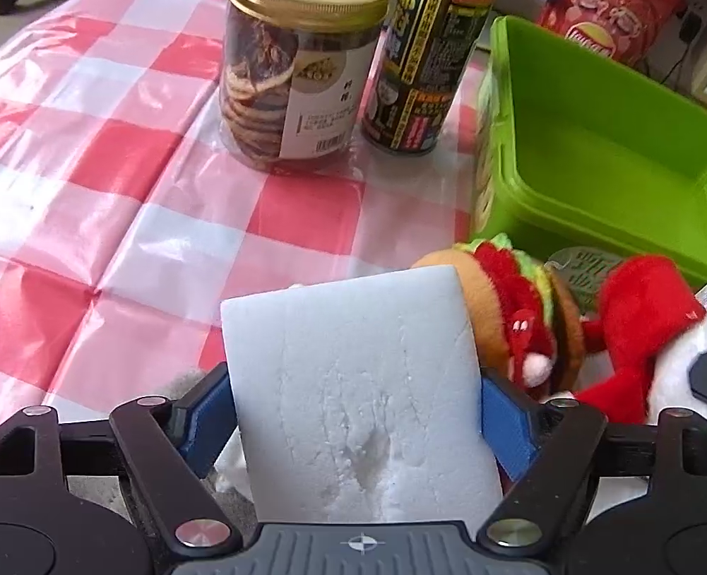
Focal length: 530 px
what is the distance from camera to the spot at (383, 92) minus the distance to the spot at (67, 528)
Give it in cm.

~23.8 cm.

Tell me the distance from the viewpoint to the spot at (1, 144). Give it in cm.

~25.9 cm.

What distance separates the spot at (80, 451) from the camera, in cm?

~8.6 cm.

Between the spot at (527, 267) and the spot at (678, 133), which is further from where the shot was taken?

The spot at (678, 133).

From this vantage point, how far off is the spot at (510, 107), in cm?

~26.0 cm.

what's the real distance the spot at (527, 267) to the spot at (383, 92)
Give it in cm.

~16.1 cm.

